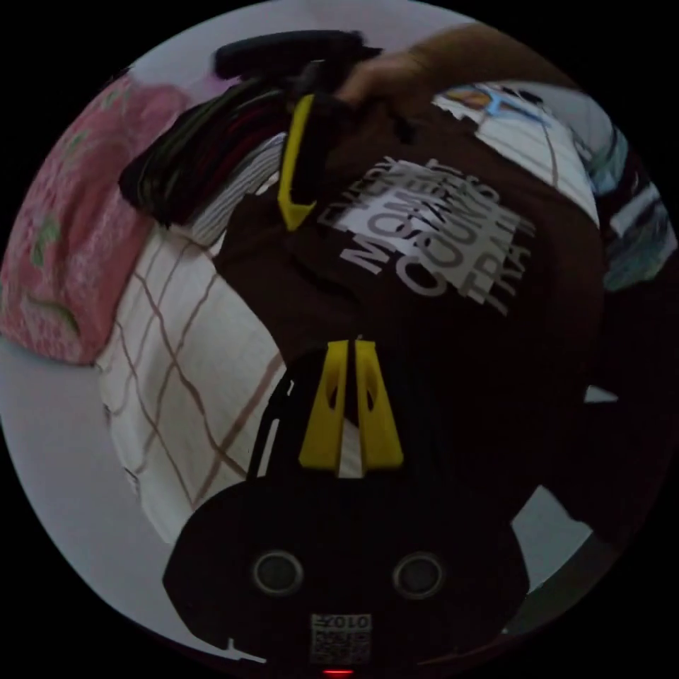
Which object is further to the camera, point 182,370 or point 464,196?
point 182,370

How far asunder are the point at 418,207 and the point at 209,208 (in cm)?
37.1

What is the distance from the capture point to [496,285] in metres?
0.181

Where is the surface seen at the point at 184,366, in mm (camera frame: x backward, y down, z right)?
(-295, 36, -289)

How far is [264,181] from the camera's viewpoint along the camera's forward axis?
0.315m

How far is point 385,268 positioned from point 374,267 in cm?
1.3

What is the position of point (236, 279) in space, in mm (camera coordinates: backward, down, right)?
(-278, -107, -168)

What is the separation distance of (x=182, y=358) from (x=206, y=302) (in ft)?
0.379

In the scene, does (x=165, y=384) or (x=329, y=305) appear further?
(x=165, y=384)

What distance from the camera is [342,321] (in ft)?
0.724

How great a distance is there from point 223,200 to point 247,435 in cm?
42.1

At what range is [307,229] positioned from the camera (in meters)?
0.259

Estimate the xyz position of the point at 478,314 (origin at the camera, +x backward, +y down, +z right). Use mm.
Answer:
(-183, -35, 144)

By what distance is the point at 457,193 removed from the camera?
20.7cm

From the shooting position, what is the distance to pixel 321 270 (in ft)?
0.783

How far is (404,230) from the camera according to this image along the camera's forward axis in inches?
8.49

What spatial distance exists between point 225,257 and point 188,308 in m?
0.130

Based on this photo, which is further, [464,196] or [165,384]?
[165,384]

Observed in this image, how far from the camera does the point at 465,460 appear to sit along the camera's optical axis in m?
0.166

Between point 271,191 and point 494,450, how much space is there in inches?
20.30

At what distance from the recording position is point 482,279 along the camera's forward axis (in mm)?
186
